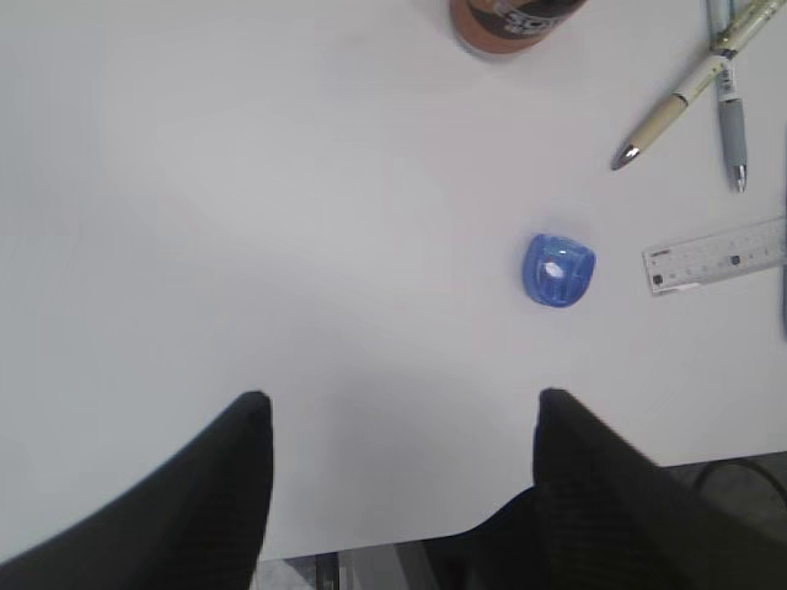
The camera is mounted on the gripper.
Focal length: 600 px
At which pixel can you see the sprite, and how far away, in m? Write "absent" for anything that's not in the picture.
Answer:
absent
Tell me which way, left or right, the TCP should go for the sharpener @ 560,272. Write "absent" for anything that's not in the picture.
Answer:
right
